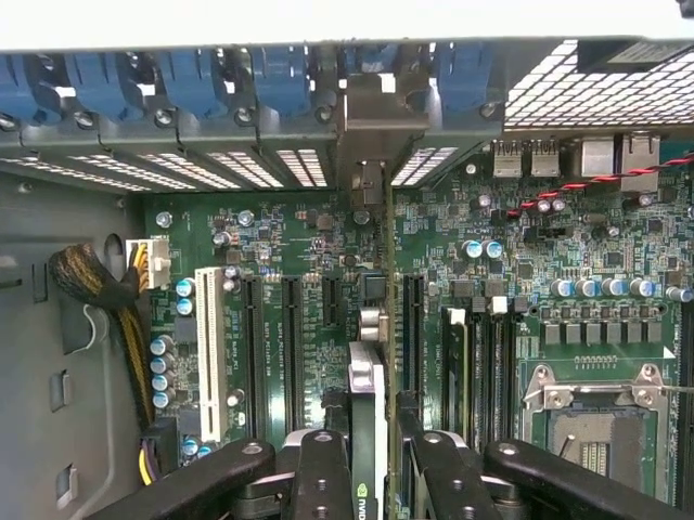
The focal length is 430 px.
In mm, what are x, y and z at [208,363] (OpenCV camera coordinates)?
(-68, 49, 211)

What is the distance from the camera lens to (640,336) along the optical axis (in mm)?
213

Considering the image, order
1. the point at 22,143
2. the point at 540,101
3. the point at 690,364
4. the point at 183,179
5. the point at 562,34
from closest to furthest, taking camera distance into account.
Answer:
the point at 562,34
the point at 22,143
the point at 540,101
the point at 183,179
the point at 690,364

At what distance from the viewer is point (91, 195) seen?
0.602 feet

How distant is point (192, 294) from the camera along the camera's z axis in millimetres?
215

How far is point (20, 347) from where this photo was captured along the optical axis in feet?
0.471

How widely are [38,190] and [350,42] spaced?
140mm

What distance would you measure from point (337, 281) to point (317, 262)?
0.050 ft

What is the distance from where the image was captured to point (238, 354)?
21.9 cm

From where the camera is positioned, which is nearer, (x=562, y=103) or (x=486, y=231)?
(x=562, y=103)

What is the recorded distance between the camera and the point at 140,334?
0.676 ft

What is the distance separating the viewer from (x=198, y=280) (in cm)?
20.5

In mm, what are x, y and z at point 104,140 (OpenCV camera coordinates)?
(-62, -32, 108)

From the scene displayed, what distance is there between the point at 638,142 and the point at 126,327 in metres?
0.246

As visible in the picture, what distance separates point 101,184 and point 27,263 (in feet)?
0.144

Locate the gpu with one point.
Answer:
(369, 412)

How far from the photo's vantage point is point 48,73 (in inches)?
3.93

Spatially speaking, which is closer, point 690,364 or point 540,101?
point 540,101
